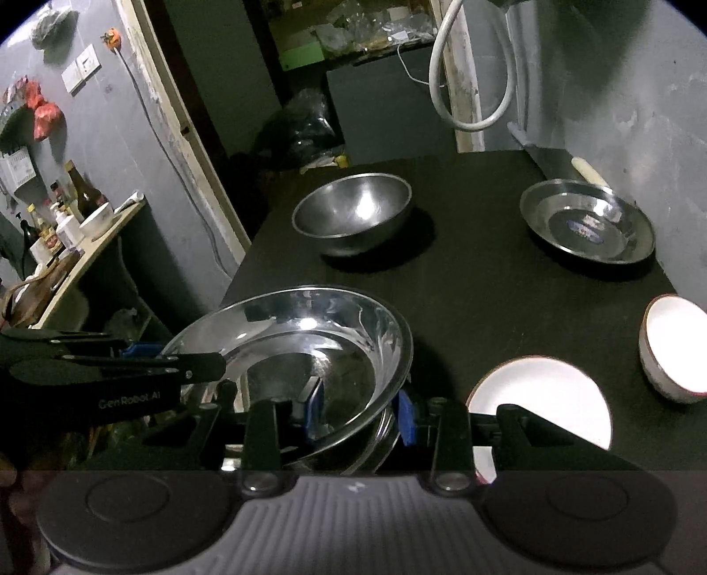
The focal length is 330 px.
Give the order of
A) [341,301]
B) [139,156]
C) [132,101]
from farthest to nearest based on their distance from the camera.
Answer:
[139,156]
[132,101]
[341,301]

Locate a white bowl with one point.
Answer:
(676, 350)

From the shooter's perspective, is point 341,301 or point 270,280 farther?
point 270,280

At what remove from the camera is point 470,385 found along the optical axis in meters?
0.21

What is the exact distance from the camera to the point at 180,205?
856 mm

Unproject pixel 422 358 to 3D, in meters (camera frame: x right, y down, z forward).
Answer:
(0.048, 0.040, 0.232)

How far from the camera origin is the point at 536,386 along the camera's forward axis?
0.17 metres

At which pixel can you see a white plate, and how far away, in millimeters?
(539, 398), 170 millimeters

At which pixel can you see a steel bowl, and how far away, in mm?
[351,212], 376 mm

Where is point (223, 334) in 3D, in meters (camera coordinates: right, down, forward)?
(-0.095, 0.022, 0.218)

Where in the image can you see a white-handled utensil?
[590,173]

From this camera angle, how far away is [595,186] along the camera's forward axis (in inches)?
11.22

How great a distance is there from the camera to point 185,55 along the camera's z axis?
65.9 cm

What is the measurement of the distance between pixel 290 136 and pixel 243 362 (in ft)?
5.36

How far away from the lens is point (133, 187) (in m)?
0.80

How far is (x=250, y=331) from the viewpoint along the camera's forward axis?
22.5 cm

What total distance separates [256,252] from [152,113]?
0.66 meters

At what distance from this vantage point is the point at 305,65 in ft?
4.99

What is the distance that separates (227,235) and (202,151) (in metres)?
0.27

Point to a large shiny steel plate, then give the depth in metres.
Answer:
[309, 336], 0.220 metres

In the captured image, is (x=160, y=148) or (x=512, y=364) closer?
(x=512, y=364)

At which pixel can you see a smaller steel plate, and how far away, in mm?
(588, 226), 280 mm

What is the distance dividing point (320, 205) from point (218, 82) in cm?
146.1
